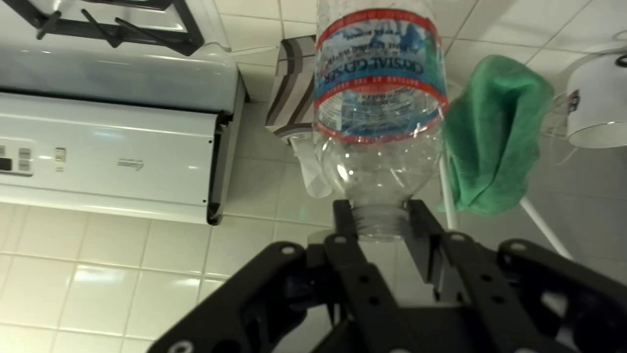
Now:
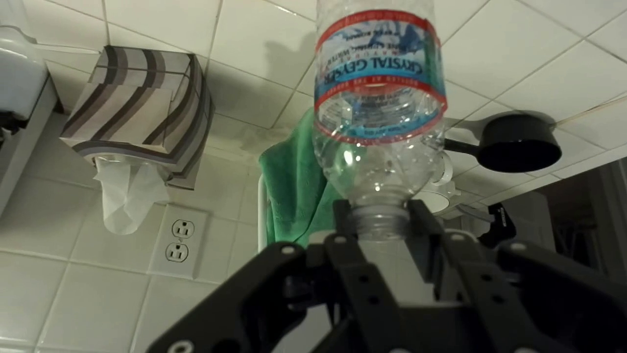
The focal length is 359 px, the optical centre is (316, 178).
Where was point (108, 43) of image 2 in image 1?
[283, 38]
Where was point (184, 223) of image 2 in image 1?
hidden
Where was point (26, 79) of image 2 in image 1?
[227, 82]
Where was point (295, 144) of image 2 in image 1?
[470, 100]
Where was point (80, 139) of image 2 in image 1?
[279, 125]
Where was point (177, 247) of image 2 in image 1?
hidden
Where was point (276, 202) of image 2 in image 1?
[459, 159]
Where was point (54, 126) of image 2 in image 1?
[246, 114]
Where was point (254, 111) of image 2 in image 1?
hidden
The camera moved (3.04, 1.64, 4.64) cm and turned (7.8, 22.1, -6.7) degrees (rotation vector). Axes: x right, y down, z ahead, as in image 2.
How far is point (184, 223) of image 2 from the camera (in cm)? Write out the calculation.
Match in image 1: hidden, so can't triangulate
Depth ≈ 59.1 cm
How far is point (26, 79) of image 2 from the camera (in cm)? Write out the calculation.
Match in image 1: (227, 82)
Lens distortion: small
With the camera's turn undone = (227, 82) rotated by (-7.8, -22.1, 6.7) degrees = (73, 100)
Parallax in x = 73 - 26 = 47 px
Pixels from centre = 73 - 316 = -243 px
Depth = (focal length · move right - pixels from centre · move ahead) / parallax = (359 · 3.04 - (-243) · 4.64) / 47 = (1091.36 - (-1127.52)) / 47 = 2218.88 / 47 = 47.2 cm
